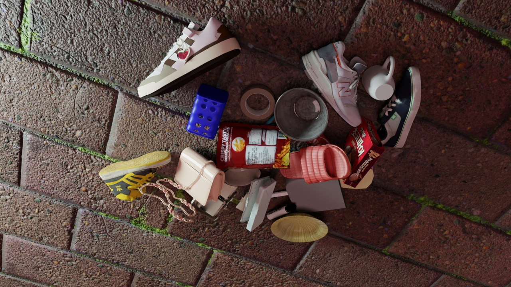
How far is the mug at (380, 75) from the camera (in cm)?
90.8
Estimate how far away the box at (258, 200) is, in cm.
114.0
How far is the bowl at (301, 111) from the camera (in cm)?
96.8
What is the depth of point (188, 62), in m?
0.856
